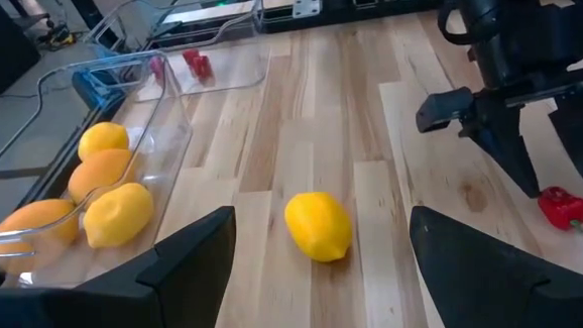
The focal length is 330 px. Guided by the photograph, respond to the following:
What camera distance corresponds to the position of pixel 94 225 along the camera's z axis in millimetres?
301

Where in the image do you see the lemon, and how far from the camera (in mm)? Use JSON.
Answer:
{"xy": [318, 224], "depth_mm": 257}

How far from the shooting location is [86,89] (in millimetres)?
482

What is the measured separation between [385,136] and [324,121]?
78 mm

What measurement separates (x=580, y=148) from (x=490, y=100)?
0.08 m

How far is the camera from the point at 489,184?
29.8 centimetres

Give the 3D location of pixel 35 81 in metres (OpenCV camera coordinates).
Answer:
(-2.140, -0.692, 2.751)

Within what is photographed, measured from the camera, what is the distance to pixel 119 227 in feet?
1.02

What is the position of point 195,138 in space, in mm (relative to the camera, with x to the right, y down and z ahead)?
(-125, -33, 427)

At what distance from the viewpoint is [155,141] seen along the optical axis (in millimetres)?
436

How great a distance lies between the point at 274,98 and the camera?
455 millimetres

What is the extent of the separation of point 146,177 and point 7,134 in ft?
8.44

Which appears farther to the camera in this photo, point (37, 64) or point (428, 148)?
point (37, 64)

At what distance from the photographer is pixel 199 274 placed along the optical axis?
75 mm

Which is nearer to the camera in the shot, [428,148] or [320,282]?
[320,282]

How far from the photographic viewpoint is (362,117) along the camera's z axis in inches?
15.50

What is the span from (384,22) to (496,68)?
0.33m

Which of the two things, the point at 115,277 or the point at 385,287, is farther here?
the point at 385,287
